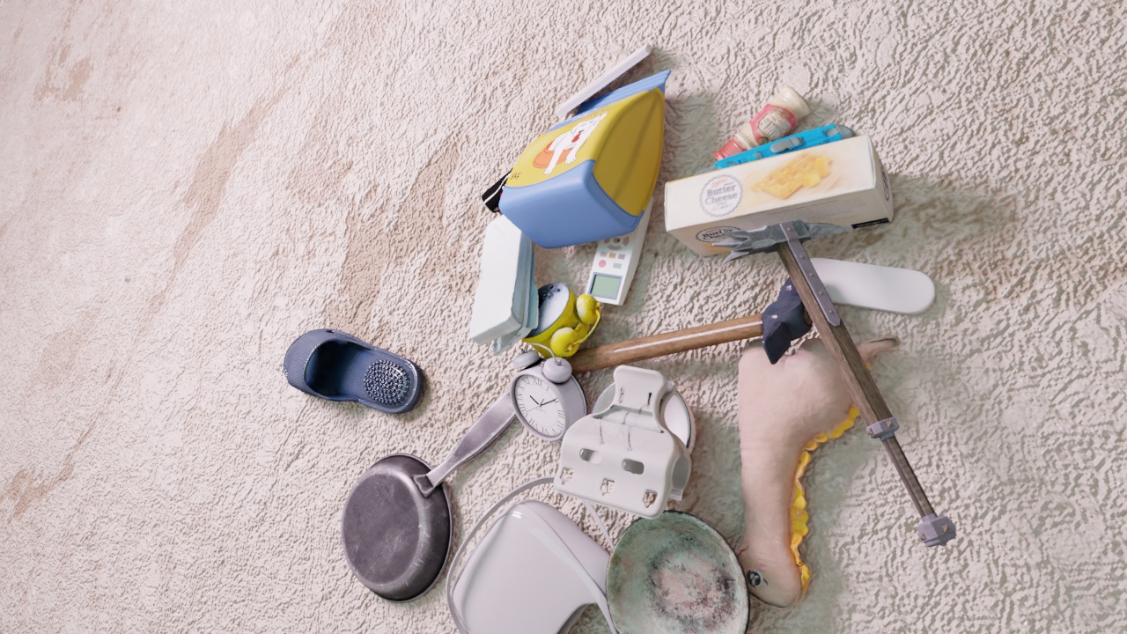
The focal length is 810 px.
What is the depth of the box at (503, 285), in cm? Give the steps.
Endpoints: (515, 226), (494, 354)
Physical span ≈ 15.6 cm
Span in the image = √((515 - 494)² + (354 - 226)²) = 130 px
Depth = focal length × physical span / span in the image = 810 × 15.6 / 130 = 97.2 cm
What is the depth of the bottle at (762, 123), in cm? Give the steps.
Endpoints: (714, 160), (791, 87)
Physical span ≈ 11.5 cm
Span in the image = √((791 - 714)² + (160 - 87)²) = 106 px
Depth = focal length × physical span / span in the image = 810 × 11.5 / 106 = 87.9 cm
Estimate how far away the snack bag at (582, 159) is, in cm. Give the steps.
Endpoints: (498, 207), (664, 115)
Physical span ≈ 22.1 cm
Span in the image = √((664 - 498)² + (207 - 115)²) = 190 px
Depth = focal length × physical span / span in the image = 810 × 22.1 / 190 = 94.2 cm
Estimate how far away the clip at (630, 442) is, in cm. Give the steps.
Endpoints: (625, 365), (625, 512)
Physical span ≈ 14.9 cm
Span in the image = 512 - 365 = 147 px
Depth = focal length × physical span / span in the image = 810 × 14.9 / 147 = 82.1 cm
